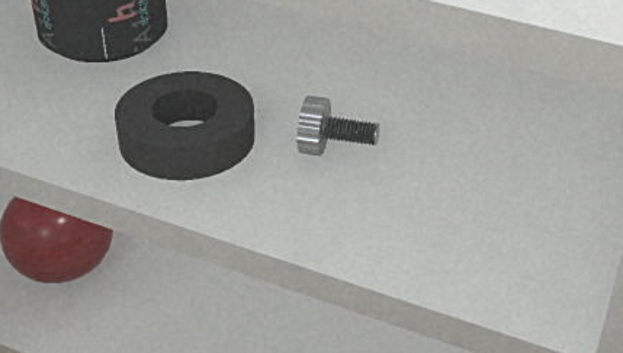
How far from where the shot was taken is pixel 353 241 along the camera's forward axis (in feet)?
1.365

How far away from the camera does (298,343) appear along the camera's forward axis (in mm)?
554

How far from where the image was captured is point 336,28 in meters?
0.564

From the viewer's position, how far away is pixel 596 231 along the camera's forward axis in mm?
420

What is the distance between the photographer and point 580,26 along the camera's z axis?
0.287 meters
